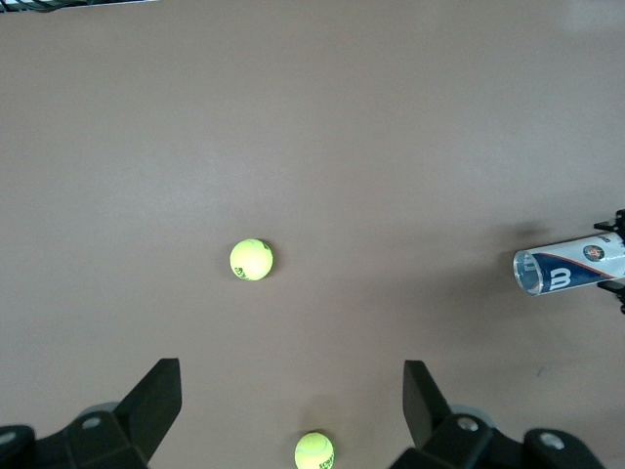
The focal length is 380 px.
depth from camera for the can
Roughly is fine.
57 centimeters.
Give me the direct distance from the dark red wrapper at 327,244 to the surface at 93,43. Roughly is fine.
I can't find the dark red wrapper in this picture.
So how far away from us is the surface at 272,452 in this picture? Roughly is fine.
68 centimeters.
